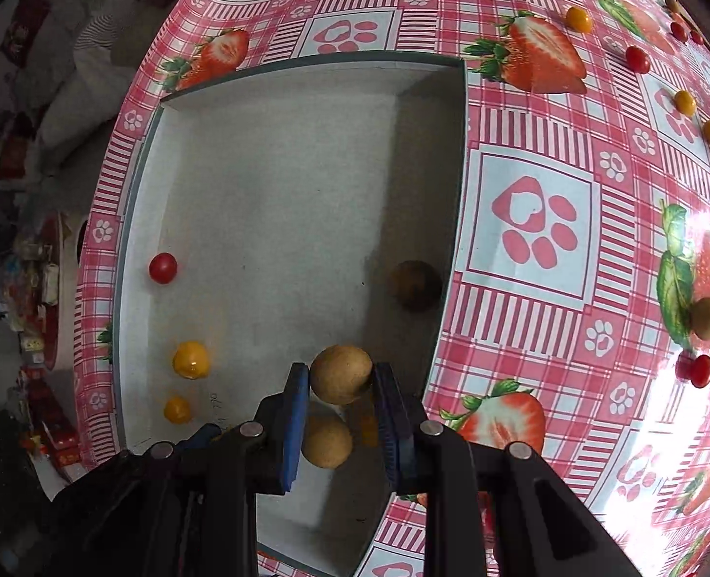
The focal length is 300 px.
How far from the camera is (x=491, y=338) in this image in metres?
0.131

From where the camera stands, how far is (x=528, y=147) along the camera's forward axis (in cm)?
12.5

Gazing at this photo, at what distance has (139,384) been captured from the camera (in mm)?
191

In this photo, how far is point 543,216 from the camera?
0.406 feet

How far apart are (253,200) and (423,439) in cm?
15.4

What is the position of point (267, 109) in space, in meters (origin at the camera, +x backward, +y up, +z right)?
(-0.167, 0.119, -0.056)

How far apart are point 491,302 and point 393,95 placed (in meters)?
0.123

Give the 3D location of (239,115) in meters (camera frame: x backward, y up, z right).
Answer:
(-0.174, 0.122, -0.079)

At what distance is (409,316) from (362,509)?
4.77 inches

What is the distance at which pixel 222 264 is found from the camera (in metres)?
0.173

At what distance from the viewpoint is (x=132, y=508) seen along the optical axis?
0.043m

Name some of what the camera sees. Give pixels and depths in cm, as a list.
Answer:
- tan round fruit (341, 374): 11.0 cm

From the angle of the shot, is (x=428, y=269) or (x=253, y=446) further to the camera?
(x=428, y=269)

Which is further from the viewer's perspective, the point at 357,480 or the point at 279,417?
the point at 357,480

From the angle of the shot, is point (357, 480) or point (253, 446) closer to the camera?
point (253, 446)

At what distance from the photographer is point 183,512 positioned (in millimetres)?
52

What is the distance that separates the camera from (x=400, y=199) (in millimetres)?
143

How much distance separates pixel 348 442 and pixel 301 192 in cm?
13.3
